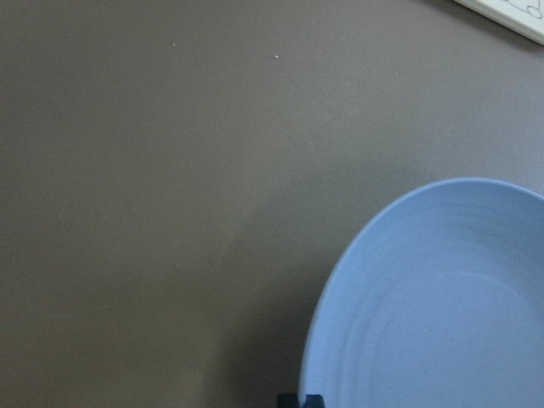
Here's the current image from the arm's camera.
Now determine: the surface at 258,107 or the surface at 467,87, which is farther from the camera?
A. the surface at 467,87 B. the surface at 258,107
A
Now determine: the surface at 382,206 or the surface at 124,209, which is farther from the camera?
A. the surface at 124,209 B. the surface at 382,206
B
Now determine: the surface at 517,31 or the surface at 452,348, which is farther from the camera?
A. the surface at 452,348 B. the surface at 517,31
B
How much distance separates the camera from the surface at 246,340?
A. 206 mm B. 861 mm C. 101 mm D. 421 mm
A
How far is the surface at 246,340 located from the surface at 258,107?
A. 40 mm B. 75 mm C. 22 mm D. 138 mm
D
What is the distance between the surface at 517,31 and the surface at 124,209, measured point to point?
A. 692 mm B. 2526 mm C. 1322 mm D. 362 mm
D
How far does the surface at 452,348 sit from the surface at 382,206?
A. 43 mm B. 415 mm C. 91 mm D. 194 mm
C
